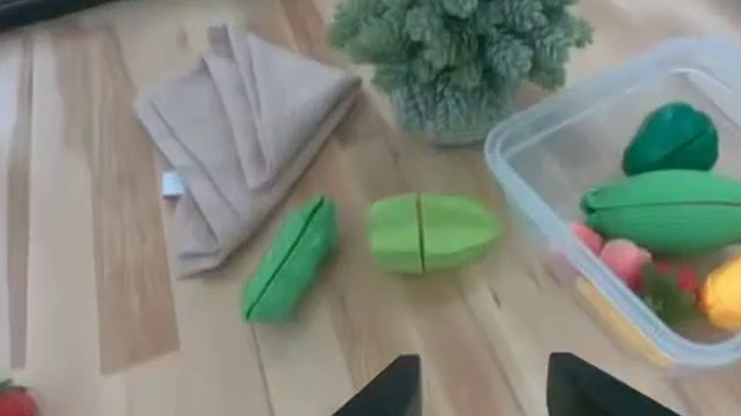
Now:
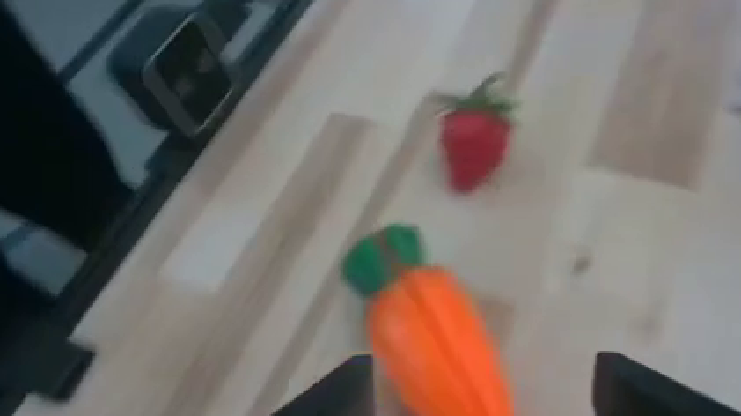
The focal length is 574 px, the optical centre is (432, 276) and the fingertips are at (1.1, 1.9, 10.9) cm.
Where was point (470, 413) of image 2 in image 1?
out of view
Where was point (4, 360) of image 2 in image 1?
out of view
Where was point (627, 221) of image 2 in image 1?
[148, 397]
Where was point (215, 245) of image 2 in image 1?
out of view
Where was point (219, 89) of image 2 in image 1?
out of view
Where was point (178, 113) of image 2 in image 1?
out of view
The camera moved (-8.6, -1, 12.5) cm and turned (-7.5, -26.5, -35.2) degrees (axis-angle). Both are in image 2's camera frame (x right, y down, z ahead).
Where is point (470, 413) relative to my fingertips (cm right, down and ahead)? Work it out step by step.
Match in image 1: out of view, so can't triangulate
Estimated depth ≈ 17.8 cm
Right of the camera = (x - centre x) · depth / focal length = (470 - 432) · 17.8 / 574 = 1.2 cm
Down from the camera = (y - centre y) · depth / focal length = (413 - 276) · 17.8 / 574 = 4.2 cm
Offset = (right, down, depth) - fingertips = (1.2, 4.2, 17.8) - (1.1, 1.9, 10.9) = (0.1, 2.3, 6.9) cm
Between the fingers? no
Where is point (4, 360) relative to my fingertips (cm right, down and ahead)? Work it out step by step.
Match in image 1: out of view, so can't triangulate
Estimated depth ≈ 23.5 cm
Right of the camera ≈ -17.8 cm
Down from the camera ≈ 3.5 cm
Offset = (right, down, depth) - fingertips = (-17.8, 3.5, 23.5) - (1.1, 1.9, 10.9) = (-18.9, 1.6, 12.6) cm
Between the fingers? no
